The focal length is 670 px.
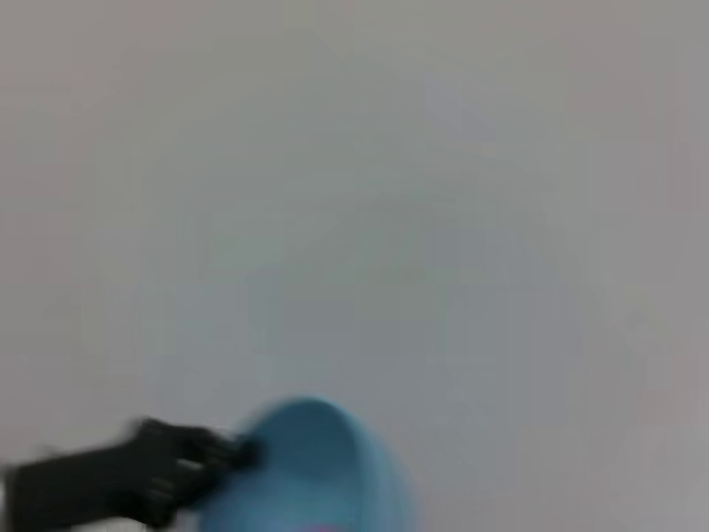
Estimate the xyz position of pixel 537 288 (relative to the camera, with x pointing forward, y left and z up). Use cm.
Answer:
(46.7, -12.2, -1.5)

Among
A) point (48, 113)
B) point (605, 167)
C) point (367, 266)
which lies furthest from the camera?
point (48, 113)

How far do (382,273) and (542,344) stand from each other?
12.8 centimetres

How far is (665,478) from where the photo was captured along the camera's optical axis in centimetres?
47.3

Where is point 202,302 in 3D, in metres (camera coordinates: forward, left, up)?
(0.611, 0.145, -0.031)

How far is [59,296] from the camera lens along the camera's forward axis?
69.5 centimetres

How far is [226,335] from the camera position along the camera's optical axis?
60.9 centimetres

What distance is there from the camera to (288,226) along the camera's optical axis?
0.536 meters

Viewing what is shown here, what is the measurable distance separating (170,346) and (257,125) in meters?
0.247

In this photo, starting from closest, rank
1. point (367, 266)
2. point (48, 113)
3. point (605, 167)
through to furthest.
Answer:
point (605, 167) → point (367, 266) → point (48, 113)

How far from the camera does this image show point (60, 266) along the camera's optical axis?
27.06 inches

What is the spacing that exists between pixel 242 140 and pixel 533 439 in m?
0.322

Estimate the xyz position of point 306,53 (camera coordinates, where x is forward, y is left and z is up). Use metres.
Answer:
(0.493, 0.041, 0.157)

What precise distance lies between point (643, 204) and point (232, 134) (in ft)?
1.019

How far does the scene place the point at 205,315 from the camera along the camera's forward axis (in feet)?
2.020

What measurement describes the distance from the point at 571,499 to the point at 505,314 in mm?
153

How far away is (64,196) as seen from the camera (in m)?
0.660

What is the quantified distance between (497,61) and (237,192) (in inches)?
9.27

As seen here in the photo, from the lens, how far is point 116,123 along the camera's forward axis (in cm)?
59.9

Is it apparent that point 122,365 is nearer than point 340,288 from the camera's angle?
No

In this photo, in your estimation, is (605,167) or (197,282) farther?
(197,282)

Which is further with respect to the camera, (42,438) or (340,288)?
(42,438)

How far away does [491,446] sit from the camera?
0.521 metres
